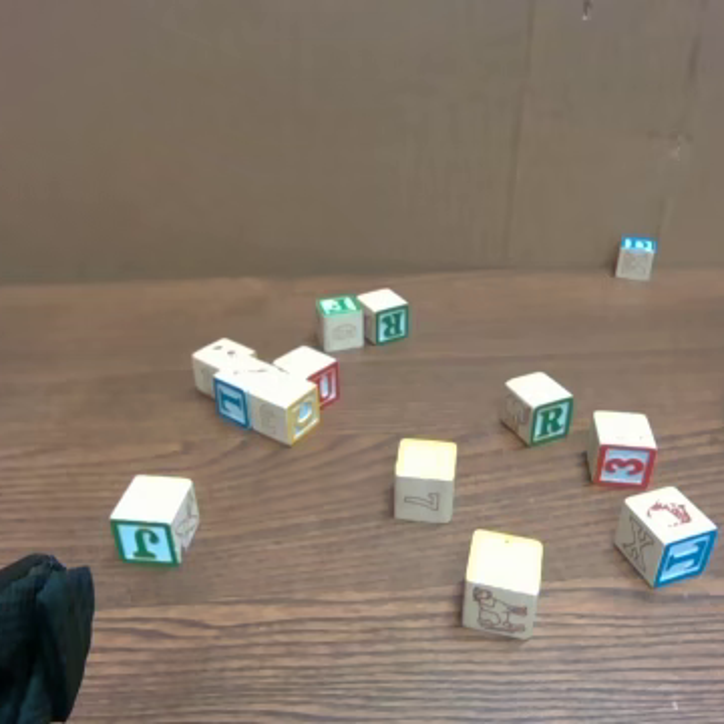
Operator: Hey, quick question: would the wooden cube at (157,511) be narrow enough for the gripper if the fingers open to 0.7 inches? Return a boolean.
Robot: False
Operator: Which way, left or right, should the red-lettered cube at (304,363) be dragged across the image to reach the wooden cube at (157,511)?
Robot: Left
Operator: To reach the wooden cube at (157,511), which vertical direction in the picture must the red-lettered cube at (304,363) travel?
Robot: Down
